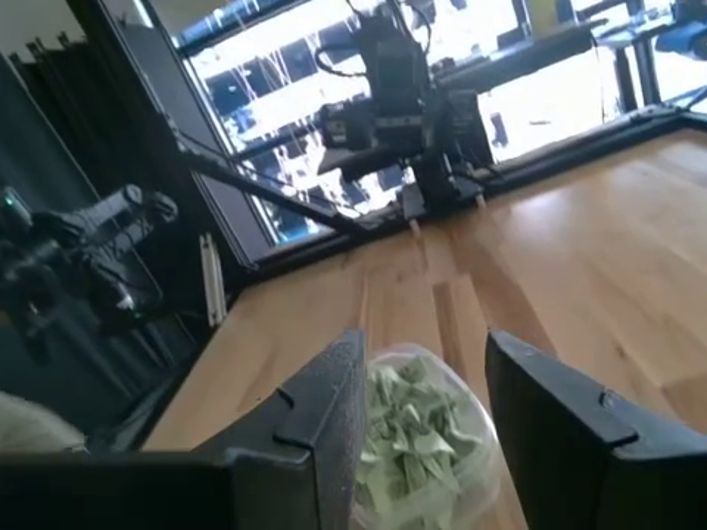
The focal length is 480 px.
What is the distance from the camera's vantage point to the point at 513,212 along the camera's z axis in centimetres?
63.7

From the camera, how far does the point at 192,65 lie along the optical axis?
3388mm

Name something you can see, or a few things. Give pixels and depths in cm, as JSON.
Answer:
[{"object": "container", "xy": [416, 429], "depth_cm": 28.0}]

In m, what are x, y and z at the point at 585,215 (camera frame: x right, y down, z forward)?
(0.272, -0.058, 0.543)

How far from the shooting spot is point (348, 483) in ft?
0.278

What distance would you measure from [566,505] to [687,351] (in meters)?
0.305

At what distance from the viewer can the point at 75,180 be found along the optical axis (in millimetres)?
2235

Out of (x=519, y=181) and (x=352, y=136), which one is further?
(x=519, y=181)

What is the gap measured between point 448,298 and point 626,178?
0.296 meters

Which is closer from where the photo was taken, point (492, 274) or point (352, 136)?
point (492, 274)

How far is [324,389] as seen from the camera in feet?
0.252

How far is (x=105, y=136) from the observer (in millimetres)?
2417

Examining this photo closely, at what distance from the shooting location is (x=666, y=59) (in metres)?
2.858

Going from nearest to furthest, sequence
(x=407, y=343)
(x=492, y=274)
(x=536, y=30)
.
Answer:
(x=407, y=343), (x=492, y=274), (x=536, y=30)

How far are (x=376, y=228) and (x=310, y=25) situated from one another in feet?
9.783

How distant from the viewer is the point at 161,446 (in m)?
0.470

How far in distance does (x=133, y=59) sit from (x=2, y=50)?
6.373ft

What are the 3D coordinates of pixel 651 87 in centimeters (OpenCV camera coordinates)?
(190.1, -113.3, 290.8)
